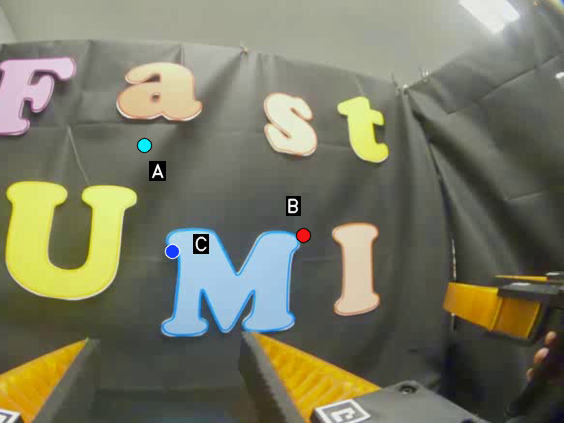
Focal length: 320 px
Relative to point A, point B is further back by 0.121 m.
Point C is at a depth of 0.734 m.
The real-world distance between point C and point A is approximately 0.346 m.
